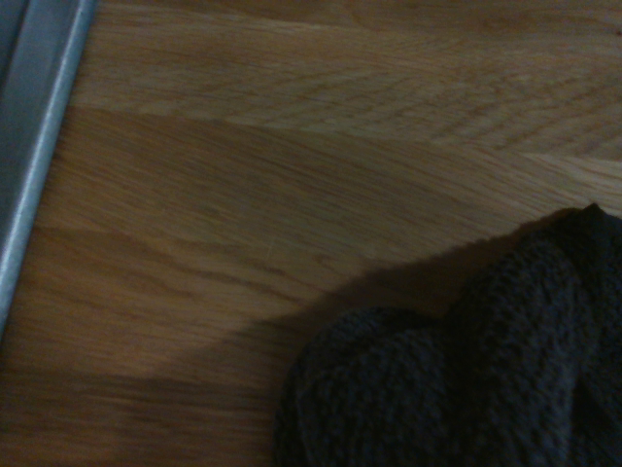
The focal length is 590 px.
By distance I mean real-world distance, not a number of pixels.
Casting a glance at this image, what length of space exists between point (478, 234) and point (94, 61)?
0.501ft

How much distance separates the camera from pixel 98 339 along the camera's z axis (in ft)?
0.621

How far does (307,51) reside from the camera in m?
0.223

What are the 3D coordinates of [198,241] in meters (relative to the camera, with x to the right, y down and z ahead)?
(-0.039, 0.005, 0.201)

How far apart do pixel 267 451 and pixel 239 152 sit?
101 millimetres

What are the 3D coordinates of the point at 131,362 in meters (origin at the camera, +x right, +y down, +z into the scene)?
(-0.057, 0.043, 0.188)

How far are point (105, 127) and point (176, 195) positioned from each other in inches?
1.45

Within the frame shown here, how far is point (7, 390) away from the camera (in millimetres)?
184

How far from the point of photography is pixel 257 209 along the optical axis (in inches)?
8.08

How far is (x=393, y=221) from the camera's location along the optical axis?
206mm

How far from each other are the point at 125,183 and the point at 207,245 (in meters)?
0.037

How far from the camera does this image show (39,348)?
18.8cm

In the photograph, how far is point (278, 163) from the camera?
211 millimetres

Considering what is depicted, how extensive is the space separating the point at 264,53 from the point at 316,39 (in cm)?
2.1

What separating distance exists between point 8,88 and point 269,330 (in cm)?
12.3

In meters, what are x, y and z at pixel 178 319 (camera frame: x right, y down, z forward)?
(-0.044, 0.030, 0.192)

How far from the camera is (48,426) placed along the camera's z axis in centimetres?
18.2

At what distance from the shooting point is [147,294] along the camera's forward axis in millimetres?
194
